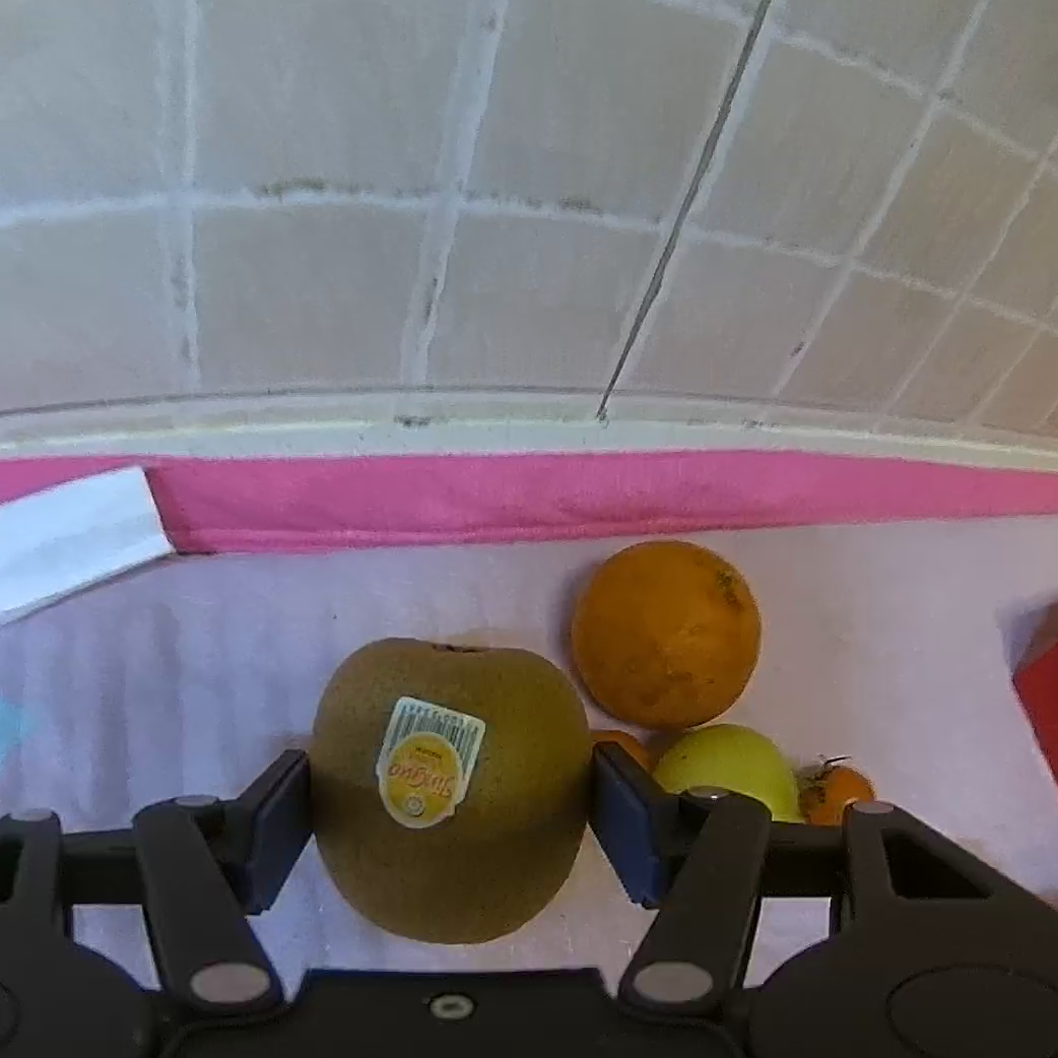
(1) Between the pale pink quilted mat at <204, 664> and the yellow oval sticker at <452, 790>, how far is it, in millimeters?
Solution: 117 mm.
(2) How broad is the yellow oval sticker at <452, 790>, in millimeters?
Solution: 14 mm.
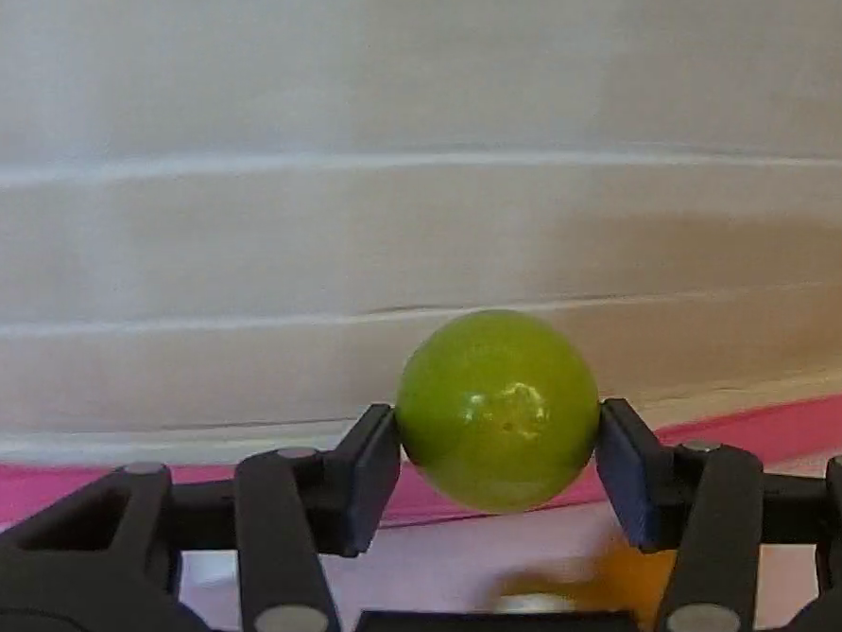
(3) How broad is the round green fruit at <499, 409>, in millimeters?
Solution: 40 mm.
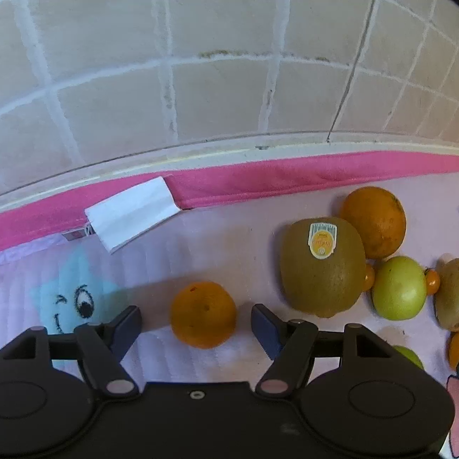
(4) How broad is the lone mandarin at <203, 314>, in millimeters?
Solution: 39 mm.
